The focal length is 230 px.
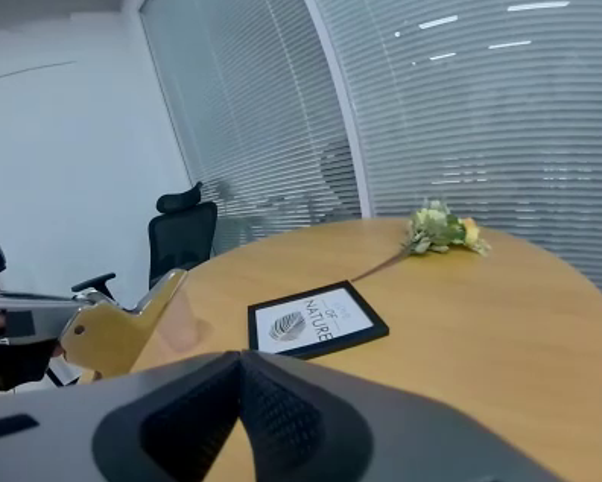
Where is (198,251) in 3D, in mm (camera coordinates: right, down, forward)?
(-529, 58, 1106)

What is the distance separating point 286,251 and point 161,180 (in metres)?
1.109

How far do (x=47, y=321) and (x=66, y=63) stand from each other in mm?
1854

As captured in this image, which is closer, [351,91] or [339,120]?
[351,91]

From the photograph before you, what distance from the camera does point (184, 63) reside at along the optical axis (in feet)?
3.172

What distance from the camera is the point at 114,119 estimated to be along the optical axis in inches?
39.93

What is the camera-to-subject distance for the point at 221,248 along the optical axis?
4.864 ft

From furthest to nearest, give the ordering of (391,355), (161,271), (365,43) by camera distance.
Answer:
(161,271) → (365,43) → (391,355)

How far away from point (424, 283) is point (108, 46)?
2106 millimetres

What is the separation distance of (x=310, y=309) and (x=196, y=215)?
0.990 meters

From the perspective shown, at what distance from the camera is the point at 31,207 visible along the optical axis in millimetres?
700

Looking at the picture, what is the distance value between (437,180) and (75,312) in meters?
0.853

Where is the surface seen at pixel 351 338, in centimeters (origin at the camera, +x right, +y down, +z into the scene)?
(7.6, 13.7, 32.0)

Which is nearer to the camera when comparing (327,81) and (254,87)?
(327,81)

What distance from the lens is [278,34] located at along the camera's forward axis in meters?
0.705

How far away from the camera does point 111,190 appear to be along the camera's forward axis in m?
1.047

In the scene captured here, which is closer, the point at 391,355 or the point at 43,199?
the point at 391,355

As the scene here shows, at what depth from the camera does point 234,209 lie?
125.2 cm

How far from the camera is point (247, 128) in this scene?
97.8cm

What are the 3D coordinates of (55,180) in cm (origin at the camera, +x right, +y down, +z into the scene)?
(-135.4, -36.0, 79.7)

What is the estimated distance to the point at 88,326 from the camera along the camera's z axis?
0.113 meters

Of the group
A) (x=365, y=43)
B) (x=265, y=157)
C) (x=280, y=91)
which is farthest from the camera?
(x=265, y=157)

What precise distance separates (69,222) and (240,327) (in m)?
1.314
